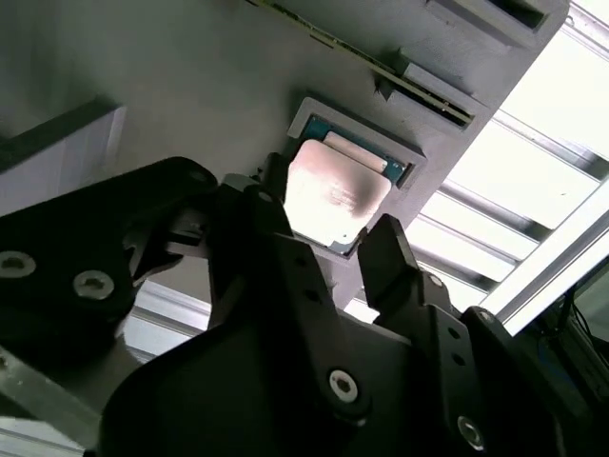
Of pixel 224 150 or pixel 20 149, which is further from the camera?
pixel 224 150

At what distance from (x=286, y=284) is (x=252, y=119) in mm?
105

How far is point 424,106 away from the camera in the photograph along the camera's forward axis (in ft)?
0.443

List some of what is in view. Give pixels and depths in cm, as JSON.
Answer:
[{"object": "cpu", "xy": [333, 233], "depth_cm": 17.6}]

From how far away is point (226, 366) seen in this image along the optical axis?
0.211 ft

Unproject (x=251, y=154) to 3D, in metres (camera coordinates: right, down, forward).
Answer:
(-0.023, -0.033, 0.172)

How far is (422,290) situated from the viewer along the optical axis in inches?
4.42

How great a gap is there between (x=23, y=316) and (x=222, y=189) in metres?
0.065

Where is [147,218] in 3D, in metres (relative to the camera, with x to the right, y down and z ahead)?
(-0.036, -0.002, 0.087)

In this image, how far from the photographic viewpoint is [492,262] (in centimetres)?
20.7

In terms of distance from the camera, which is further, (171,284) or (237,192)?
(171,284)

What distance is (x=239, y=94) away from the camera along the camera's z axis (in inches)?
6.22

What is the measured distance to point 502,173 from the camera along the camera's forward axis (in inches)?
7.01

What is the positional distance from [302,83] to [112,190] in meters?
0.095

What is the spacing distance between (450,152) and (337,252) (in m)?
0.069

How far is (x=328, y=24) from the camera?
0.466ft

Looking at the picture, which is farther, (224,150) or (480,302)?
(480,302)

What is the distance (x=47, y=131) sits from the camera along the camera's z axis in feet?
0.418
